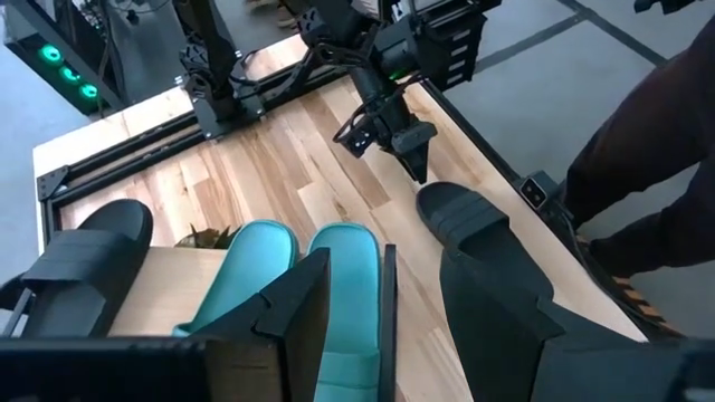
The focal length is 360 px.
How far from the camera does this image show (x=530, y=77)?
1844mm

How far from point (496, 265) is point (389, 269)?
21.1 cm

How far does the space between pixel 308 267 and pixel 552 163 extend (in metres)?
1.740

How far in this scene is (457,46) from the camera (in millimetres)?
844

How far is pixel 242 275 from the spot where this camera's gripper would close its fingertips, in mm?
313

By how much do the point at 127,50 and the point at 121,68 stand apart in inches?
7.72

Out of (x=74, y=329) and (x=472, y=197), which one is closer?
(x=74, y=329)

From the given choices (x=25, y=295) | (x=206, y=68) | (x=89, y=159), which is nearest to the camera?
(x=25, y=295)

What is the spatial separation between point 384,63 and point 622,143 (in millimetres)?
640

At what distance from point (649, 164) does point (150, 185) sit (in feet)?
3.376

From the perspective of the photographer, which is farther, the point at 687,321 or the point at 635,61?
the point at 635,61

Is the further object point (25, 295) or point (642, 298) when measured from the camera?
point (642, 298)

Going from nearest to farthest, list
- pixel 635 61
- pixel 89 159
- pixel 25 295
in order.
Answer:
pixel 25 295 → pixel 89 159 → pixel 635 61

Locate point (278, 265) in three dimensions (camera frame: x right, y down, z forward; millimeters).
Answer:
(-87, 65, 386)

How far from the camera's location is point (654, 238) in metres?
0.923

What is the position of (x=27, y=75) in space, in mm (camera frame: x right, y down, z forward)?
(-2111, -818, 2274)

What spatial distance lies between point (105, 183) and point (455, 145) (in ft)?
2.158

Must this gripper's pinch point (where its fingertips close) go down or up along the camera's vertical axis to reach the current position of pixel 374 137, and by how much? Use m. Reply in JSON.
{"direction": "up", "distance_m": 0.117}

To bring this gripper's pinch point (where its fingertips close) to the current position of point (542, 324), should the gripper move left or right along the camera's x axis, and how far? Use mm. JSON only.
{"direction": "right", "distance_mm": 21}

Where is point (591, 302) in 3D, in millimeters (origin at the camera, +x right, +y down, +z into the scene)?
(323, 137, 500)

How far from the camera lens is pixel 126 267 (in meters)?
0.406

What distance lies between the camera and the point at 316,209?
0.616 m

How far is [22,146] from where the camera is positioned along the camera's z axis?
1.968m

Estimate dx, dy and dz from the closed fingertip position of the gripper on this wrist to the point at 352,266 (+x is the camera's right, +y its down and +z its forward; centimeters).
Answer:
(-1.8, 4.5, 26.3)

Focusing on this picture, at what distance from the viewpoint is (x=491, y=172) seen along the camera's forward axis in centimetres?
61.5

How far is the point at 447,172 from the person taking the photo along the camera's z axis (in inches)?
24.57

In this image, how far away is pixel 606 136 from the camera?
2.779 feet
